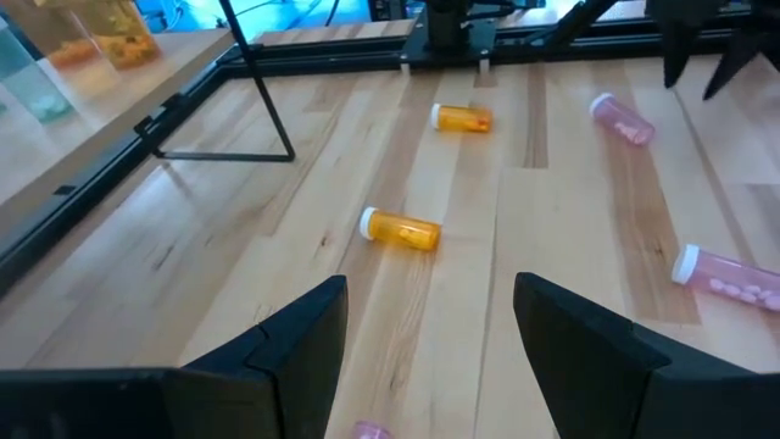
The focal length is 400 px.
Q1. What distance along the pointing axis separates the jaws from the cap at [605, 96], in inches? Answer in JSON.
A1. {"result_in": 13.6}

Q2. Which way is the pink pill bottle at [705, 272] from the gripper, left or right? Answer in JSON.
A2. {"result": "right"}

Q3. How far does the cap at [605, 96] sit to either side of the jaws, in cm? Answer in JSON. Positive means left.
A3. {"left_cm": -21.5}

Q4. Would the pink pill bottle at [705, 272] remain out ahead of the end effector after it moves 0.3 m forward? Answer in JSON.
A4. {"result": false}

